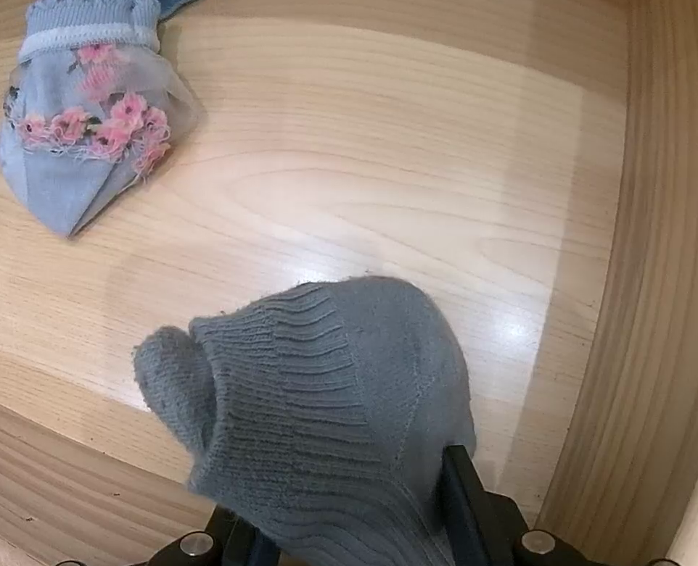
The surface at (664, 285) lies at roughly 4.4 inches from the camera.
The camera sees the surface at (552, 59) at a depth of 6.3 inches.
Of the two, the surface at (154, 64) and the surface at (279, 440), the farther is the surface at (154, 64).
In this photo, of the surface at (440, 175) and the surface at (341, 425), the one closer to the camera is the surface at (341, 425).
From the surface at (440, 175) to the surface at (341, 425) it is 4.1 inches.
Measured from the camera, the surface at (122, 248) is 6.5 inches away.
